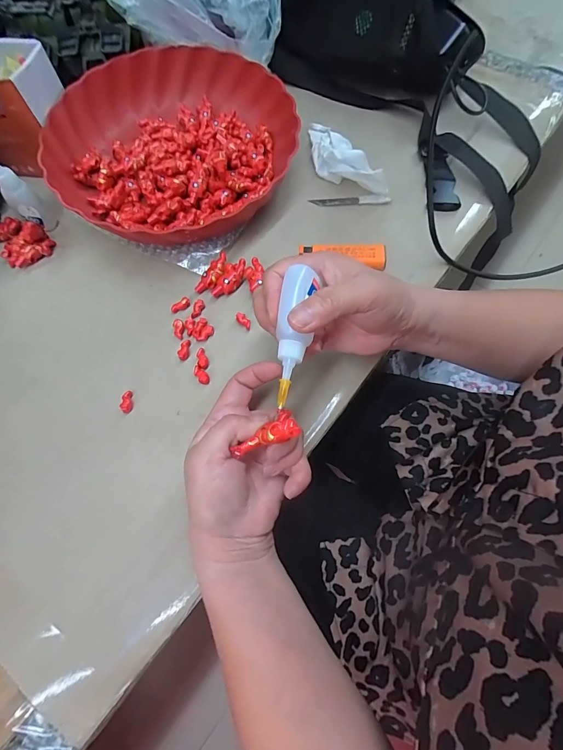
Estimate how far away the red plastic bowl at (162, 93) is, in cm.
38.2
